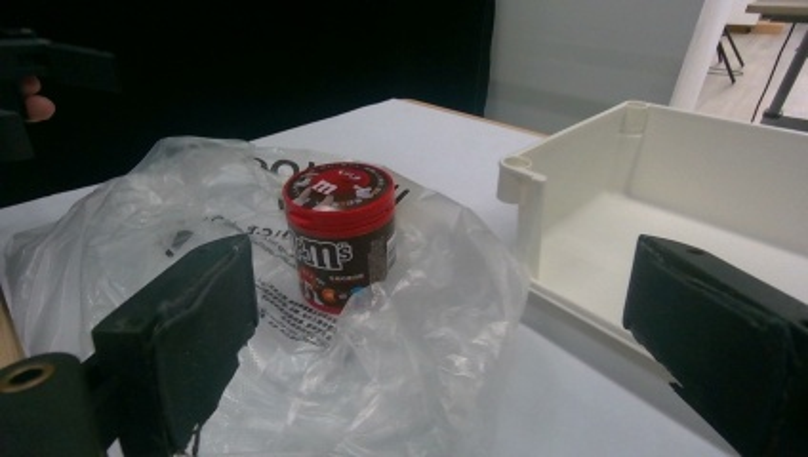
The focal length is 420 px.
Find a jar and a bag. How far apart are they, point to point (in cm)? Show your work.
Jar: pixel (340, 238), depth ≈ 22.4 cm
Bag: pixel (420, 332), depth ≈ 18.2 cm
Gap in the image plane ≈ 5.8 cm
Depth gap = 22.4 − 18.2 = 4.2 cm
Straight-line distance = √(gap in the image plane² + depth gap²) = √(5.8² + 4.2²) = 7.2 cm
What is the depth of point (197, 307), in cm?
6.7
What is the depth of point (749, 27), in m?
4.345
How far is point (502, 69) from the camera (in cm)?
183.8
